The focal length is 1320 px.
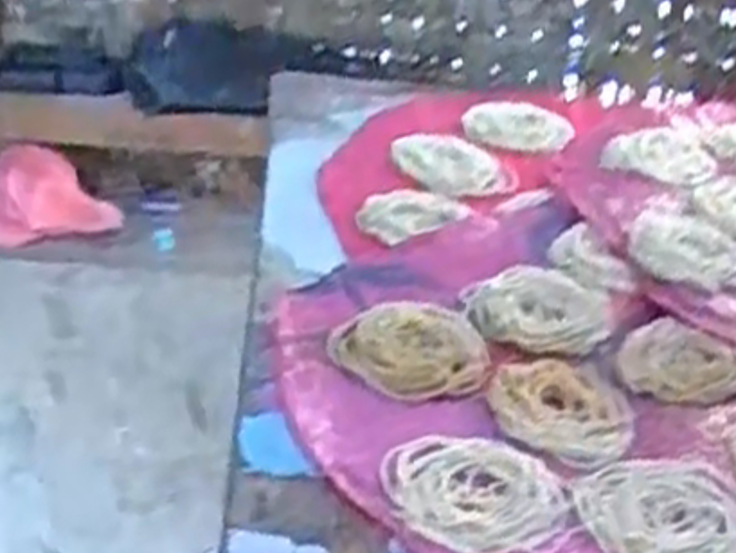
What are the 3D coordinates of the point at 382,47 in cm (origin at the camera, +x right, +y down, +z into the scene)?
(1.4, -20.7, 121.6)

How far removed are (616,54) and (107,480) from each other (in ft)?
1.99

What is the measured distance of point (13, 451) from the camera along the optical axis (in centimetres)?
122.2

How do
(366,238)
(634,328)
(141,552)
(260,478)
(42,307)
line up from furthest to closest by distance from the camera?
(141,552), (42,307), (366,238), (634,328), (260,478)

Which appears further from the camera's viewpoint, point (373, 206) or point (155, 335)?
point (155, 335)

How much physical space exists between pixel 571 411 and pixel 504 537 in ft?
0.32

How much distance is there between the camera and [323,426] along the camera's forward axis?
60.4cm

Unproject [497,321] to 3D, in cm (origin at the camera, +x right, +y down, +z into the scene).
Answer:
(6.9, 2.4, 69.7)

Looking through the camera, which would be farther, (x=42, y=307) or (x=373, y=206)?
(x=42, y=307)

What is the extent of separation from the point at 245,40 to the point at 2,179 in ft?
0.82

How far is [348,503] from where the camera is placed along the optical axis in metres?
0.56

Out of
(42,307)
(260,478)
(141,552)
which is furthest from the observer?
(141,552)

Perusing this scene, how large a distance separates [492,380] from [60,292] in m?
0.58

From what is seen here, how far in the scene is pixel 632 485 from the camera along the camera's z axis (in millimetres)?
589

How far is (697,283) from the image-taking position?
73.1 cm

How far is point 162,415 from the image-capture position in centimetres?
119.6

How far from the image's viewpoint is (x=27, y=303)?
1.15m

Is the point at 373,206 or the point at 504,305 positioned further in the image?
the point at 373,206

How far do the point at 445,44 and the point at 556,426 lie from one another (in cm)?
61.7

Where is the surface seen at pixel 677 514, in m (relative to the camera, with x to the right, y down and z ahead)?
(0.136, 0.104, 0.573)

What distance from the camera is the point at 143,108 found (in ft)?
3.55

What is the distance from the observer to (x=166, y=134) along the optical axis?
1.13 m
